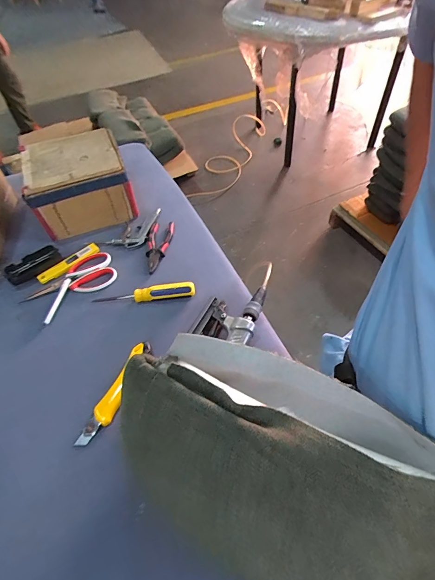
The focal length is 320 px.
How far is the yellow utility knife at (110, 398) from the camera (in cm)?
50.5
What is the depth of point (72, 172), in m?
0.693
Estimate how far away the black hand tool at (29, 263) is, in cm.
69.1
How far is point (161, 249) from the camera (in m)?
0.702
